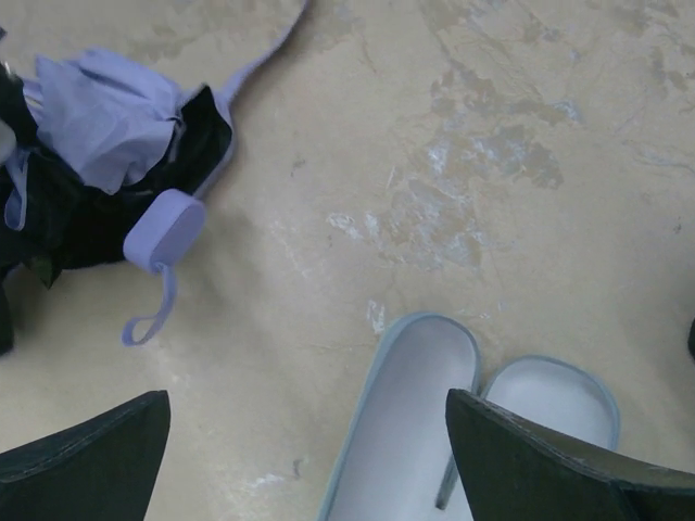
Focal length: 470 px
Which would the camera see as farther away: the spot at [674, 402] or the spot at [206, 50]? spot at [206, 50]
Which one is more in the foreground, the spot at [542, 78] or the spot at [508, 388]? spot at [508, 388]
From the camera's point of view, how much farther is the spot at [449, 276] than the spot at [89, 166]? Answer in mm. 58
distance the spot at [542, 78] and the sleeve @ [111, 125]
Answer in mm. 317
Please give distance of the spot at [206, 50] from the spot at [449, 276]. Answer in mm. 298
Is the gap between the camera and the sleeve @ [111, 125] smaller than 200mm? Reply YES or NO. NO
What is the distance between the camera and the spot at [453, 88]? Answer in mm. 382
